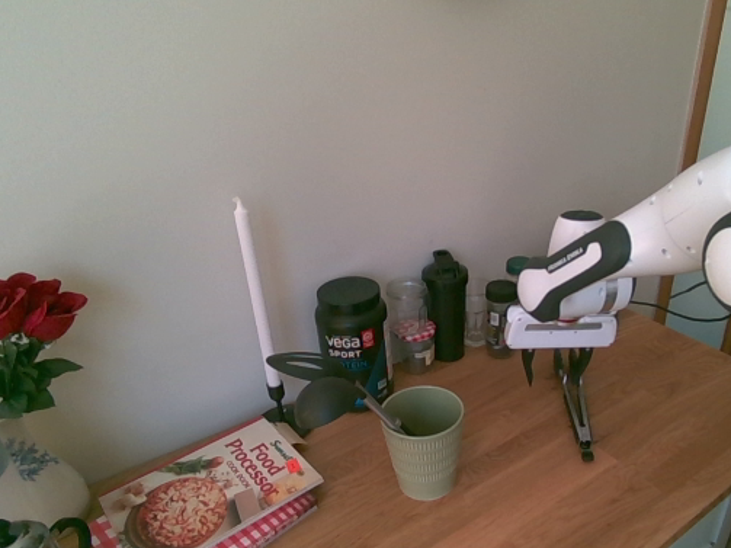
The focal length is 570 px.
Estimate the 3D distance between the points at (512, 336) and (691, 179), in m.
0.480
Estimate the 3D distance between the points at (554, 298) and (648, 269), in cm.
15.4
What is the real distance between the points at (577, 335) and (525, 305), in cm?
21.3
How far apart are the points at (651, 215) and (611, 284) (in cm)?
20.2
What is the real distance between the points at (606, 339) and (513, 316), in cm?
17.9
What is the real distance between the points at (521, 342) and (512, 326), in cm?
3.9
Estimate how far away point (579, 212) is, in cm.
91.8
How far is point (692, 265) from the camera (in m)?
0.643
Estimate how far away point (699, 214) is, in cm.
57.5
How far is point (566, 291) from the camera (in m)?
0.770
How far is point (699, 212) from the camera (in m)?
0.574
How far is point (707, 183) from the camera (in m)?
0.562
